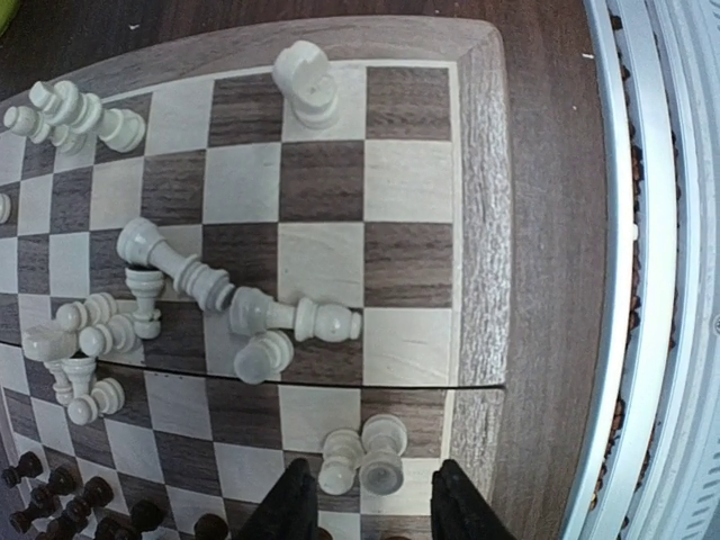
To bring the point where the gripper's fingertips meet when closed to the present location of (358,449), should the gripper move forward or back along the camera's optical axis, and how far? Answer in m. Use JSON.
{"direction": "forward", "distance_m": 0.034}

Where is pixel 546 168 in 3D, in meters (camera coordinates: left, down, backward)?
(-0.077, -0.049, -0.149)

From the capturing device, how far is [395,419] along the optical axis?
0.428 ft

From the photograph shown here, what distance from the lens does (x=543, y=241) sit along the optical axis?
0.495 feet

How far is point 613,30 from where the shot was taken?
14.4 cm

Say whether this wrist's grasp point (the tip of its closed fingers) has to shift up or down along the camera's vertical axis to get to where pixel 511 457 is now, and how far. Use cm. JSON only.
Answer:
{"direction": "down", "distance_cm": 3.1}

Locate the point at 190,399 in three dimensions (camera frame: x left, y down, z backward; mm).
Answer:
(73, 48, -137)

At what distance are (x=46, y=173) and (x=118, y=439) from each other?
13.5 centimetres

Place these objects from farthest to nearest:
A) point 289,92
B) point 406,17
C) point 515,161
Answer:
point 515,161, point 406,17, point 289,92

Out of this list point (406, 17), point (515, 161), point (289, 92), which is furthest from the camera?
point (515, 161)

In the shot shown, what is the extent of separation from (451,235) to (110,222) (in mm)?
139

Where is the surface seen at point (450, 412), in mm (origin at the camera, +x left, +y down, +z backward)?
(-30, 48, -132)

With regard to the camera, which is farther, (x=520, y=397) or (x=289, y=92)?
(x=520, y=397)

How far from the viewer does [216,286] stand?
12.0 cm

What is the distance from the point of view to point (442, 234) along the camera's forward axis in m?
0.128

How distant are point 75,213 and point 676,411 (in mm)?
317

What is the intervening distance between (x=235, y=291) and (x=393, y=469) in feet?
0.256

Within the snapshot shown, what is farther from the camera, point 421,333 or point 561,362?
point 561,362

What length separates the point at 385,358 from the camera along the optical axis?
132mm

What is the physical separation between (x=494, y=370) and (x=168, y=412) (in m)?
0.133

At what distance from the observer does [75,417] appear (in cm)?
11.3

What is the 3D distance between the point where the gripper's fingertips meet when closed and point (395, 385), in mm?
43

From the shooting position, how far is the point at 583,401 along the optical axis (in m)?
0.155

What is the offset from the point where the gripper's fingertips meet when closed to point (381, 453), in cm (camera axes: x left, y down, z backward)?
(-0.3, 0.0, -1.6)

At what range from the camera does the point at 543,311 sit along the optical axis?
0.502 ft

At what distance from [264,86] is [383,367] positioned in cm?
11.4
